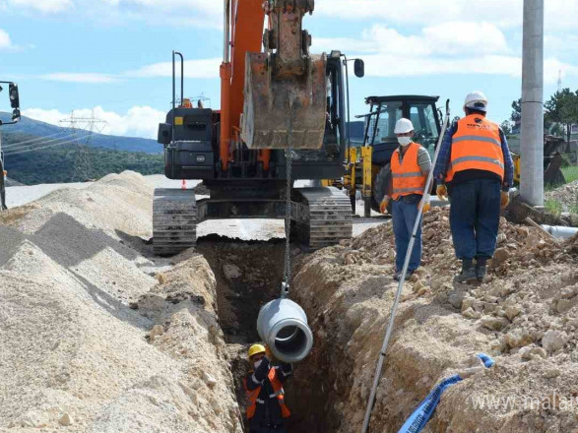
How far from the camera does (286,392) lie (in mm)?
8915

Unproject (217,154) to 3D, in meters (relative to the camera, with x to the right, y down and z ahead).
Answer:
(-0.97, -0.83, 11.52)

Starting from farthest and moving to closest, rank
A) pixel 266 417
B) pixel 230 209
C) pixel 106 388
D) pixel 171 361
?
pixel 230 209
pixel 266 417
pixel 171 361
pixel 106 388

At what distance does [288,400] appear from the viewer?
8.83 m

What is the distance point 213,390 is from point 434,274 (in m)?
2.89

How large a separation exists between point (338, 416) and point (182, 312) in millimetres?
1665

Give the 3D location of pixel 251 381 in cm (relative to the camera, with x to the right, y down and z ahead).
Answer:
(-32, 142, 733)

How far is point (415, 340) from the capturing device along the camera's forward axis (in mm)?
6151

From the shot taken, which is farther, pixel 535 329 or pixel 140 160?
pixel 140 160

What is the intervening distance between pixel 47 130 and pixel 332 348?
65.2m

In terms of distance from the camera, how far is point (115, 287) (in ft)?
27.8

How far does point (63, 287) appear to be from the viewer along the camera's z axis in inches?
278

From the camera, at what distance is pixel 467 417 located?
4.62 meters

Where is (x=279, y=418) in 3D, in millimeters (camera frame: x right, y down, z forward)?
(-85, 1751, 7361)

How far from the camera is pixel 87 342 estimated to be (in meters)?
5.63

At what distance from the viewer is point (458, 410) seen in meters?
4.76

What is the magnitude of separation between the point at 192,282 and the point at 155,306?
1.17m

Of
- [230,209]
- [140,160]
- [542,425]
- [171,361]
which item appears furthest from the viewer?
[140,160]

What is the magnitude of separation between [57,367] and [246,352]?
12.1 feet

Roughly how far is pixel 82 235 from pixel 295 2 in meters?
4.37

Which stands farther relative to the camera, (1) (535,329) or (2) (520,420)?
(1) (535,329)

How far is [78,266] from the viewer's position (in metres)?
8.80
